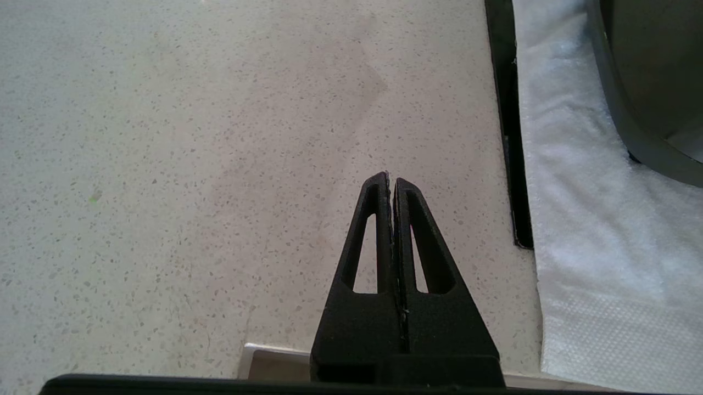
Q: Quick one: depth of pixel 682,135?
A. 10.9 in
B. 5.6 in
A: A. 10.9 in
Q: Quick one: depth of pixel 445,116?
A. 4.3 in
B. 14.6 in
C. 7.9 in
A: B. 14.6 in
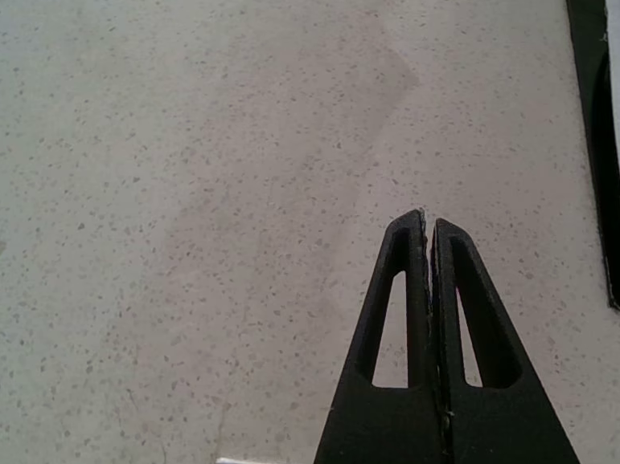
Q: Quick one: depth of pixel 451,139?
A. 8.1 in
B. 13.9 in
A: B. 13.9 in
Q: Quick one: depth of pixel 145,291?
A. 3.9 in
B. 6.9 in
C. 2.2 in
D. 12.3 in
A: D. 12.3 in
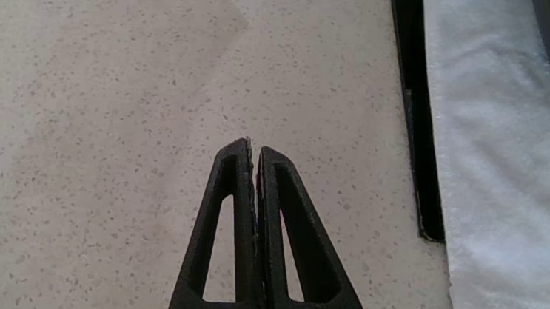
Q: Quick one: depth of pixel 292,38?
A. 26.0 in
B. 15.5 in
C. 43.6 in
D. 9.2 in
A: B. 15.5 in
Q: Quick one: depth of pixel 258,67?
A. 14.6 in
B. 7.8 in
C. 4.1 in
A: A. 14.6 in
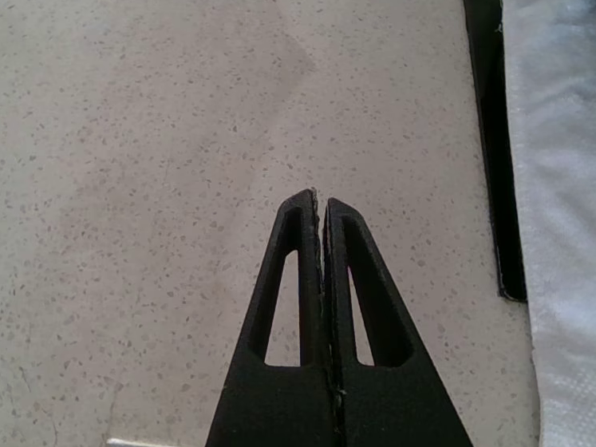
Q: Quick one: depth of pixel 551,269?
A. 32.5 in
B. 12.3 in
C. 20.0 in
A: B. 12.3 in
Q: Quick one: depth of pixel 103,201?
A. 3.5 in
B. 23.2 in
C. 12.4 in
D. 6.6 in
A: C. 12.4 in
